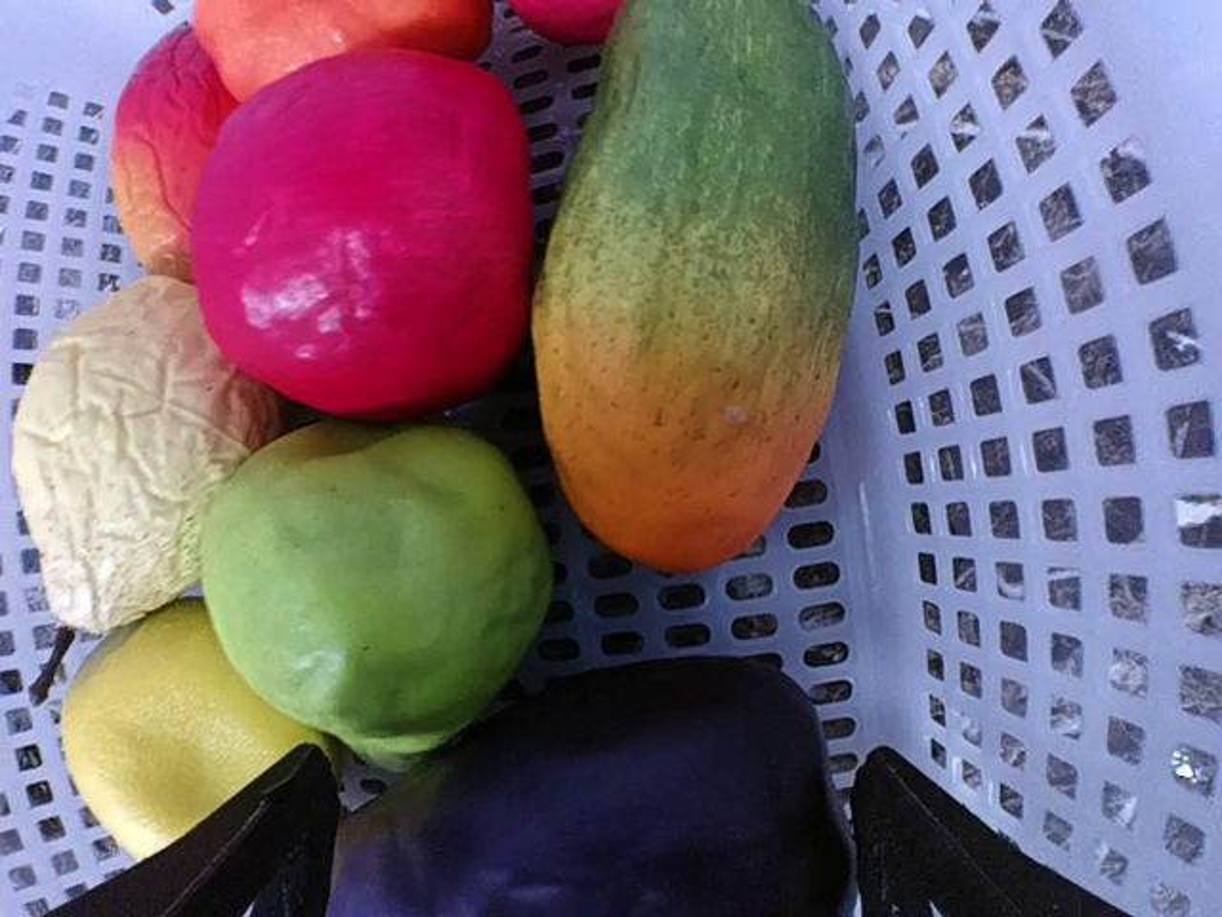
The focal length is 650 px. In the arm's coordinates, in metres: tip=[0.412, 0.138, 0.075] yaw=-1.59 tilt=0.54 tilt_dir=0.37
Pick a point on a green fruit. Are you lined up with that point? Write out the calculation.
Green fruit: pixel (379, 564)
Spot straight below the gripper: (595, 792)
Gap right in the picture ~ -0.038 m
Gap up in the picture ~ 0.035 m
Picture right, in the arm's axes = (cos(yaw), sin(yaw)) = (cos(-1.59), sin(-1.59)) = (-0.019, -1.000)
Picture up, in the arm's axes = (-sin(yaw), cos(yaw)) = (1.000, -0.019)
Move = gap right * picture right + gap up * picture up = -0.038 * (-0.019, -1.000) + 0.035 * (1.000, -0.019) = (0.036, 0.037) m
New position = tip + move = (0.412, 0.138) + (0.036, 0.037) = (0.448, 0.175) m
Length of the move = sqrt(0.036**2 + 0.037**2) = 0.052 m
Lined up (within 0.02 m)? 0.052 >= 0.02, so no
